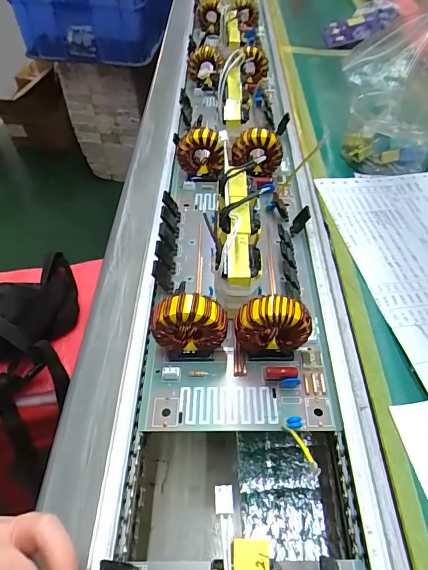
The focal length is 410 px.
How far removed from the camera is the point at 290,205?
421 millimetres

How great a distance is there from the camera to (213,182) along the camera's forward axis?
0.438 metres

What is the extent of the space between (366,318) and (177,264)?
0.165 metres

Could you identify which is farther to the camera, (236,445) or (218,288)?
(236,445)

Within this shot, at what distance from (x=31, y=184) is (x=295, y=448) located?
1.978 metres

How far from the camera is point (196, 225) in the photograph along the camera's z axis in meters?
0.399

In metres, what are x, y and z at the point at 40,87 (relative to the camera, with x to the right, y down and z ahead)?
(-0.668, -0.757, 1.619)

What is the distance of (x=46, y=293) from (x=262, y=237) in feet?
1.253

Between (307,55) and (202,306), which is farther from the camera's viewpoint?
(307,55)

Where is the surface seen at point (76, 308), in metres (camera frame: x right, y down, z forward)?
(-0.211, 0.037, 0.632)

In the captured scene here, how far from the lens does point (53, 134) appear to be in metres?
1.762

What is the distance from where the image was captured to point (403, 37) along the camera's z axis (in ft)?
1.296

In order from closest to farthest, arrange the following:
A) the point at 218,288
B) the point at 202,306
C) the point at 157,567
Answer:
1. the point at 157,567
2. the point at 202,306
3. the point at 218,288

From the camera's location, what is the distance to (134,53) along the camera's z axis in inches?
50.24

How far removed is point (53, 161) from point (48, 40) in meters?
0.637

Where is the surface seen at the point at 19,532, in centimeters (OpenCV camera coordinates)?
(-8.6, 11.0, 17.9)

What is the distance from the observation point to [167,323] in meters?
0.275

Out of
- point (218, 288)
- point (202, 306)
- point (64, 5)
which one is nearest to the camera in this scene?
point (202, 306)

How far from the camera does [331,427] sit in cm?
26.4

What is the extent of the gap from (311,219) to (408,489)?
23.2 cm

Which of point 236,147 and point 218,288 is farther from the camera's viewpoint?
point 236,147

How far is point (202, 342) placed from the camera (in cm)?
29.3

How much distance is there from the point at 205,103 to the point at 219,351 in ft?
1.312
